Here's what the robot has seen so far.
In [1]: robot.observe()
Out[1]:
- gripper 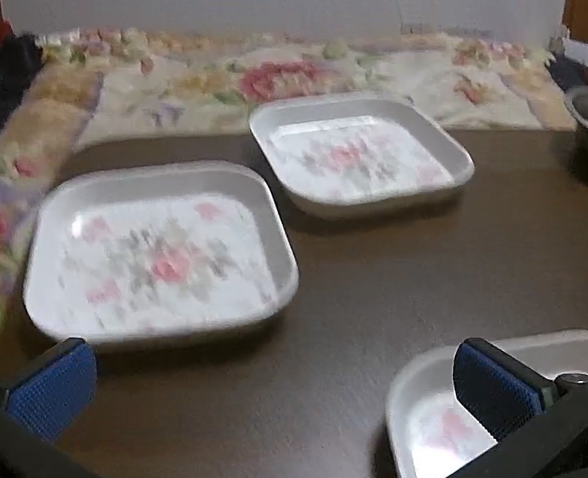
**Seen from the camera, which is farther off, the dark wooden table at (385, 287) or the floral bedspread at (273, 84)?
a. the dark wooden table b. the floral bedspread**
b. the floral bedspread

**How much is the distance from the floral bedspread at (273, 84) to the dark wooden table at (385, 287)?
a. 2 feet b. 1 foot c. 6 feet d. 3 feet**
d. 3 feet

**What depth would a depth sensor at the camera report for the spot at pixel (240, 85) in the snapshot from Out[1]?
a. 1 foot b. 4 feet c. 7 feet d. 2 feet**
b. 4 feet

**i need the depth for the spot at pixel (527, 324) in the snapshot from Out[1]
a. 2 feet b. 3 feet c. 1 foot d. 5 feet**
c. 1 foot

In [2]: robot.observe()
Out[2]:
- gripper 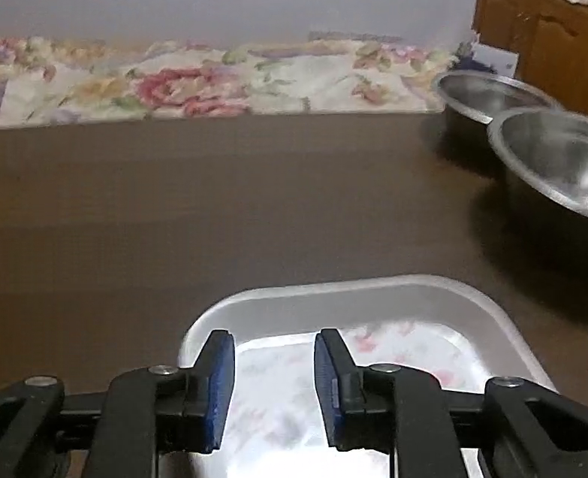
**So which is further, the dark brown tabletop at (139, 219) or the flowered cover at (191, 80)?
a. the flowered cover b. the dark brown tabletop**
a. the flowered cover

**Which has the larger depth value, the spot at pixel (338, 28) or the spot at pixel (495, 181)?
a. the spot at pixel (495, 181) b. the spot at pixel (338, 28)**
b. the spot at pixel (338, 28)

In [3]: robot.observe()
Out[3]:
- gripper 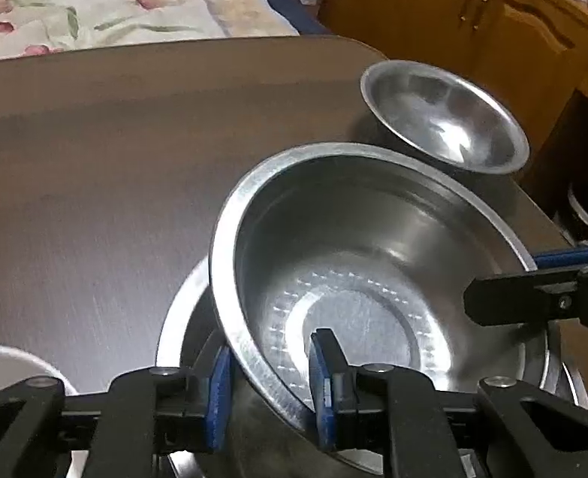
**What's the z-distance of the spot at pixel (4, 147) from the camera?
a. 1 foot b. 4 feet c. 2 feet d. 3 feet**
a. 1 foot

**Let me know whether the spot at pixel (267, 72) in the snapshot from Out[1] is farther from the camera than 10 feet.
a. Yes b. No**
b. No

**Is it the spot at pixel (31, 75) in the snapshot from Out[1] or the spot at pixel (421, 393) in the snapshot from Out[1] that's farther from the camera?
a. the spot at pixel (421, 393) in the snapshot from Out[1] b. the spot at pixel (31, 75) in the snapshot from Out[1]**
b. the spot at pixel (31, 75) in the snapshot from Out[1]

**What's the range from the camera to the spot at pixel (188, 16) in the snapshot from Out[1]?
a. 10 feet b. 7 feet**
b. 7 feet

